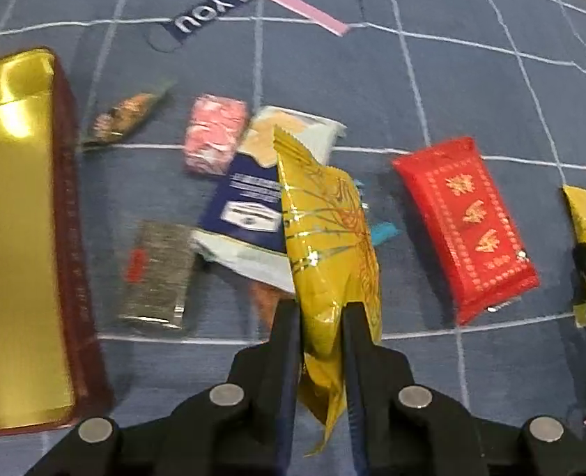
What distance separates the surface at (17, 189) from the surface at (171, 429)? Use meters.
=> 0.252
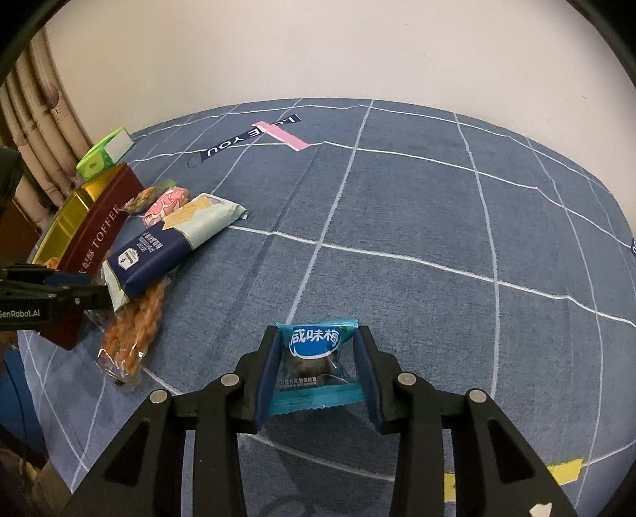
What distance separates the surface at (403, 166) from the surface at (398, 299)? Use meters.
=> 0.133
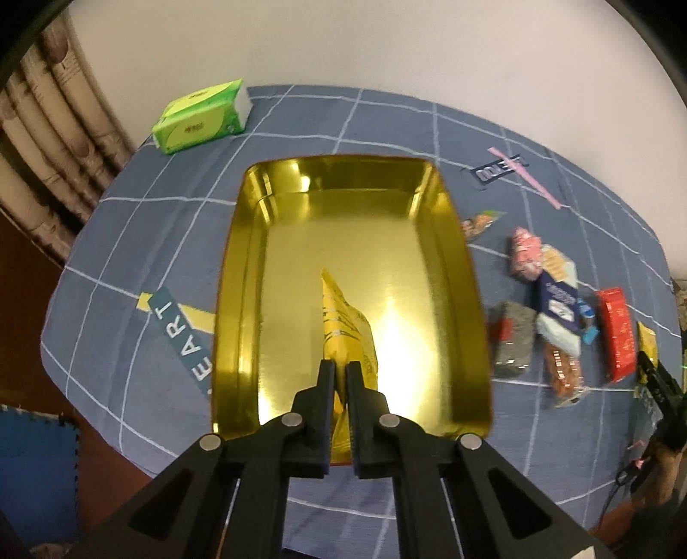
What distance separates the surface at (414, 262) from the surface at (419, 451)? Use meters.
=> 0.186
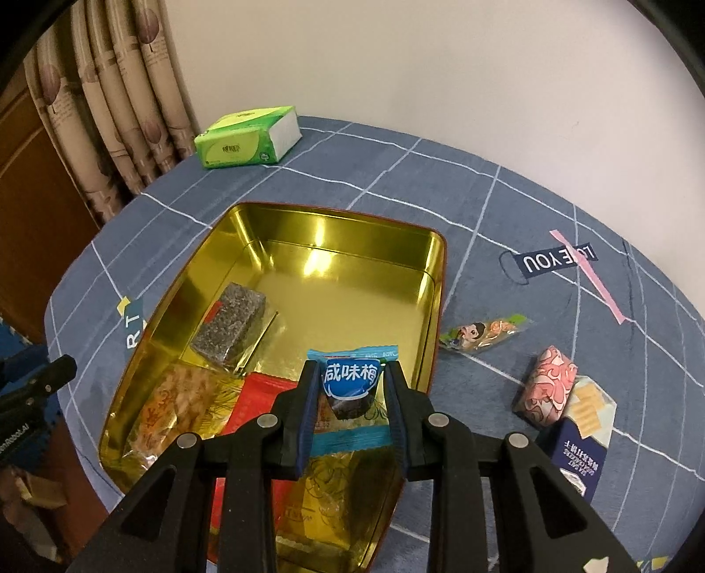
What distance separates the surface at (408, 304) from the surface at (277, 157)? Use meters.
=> 0.269
